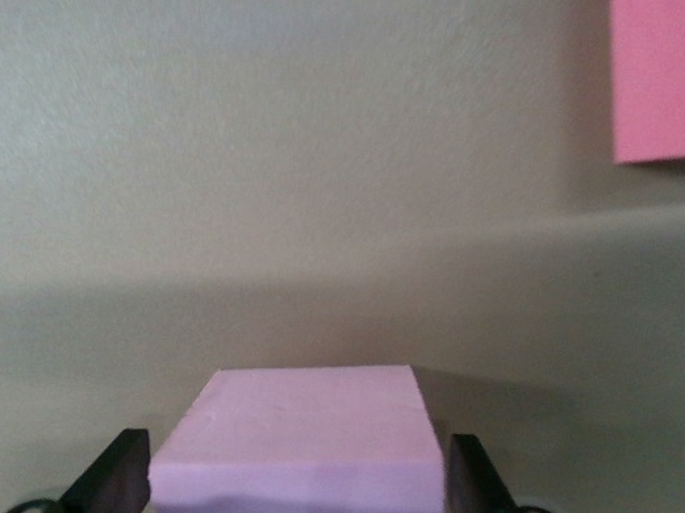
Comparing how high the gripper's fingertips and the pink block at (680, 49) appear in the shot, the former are lower.
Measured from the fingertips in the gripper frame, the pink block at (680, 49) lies 8.6 cm right, 11.4 cm up and 4.4 cm back.
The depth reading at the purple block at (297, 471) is 10.7 cm.
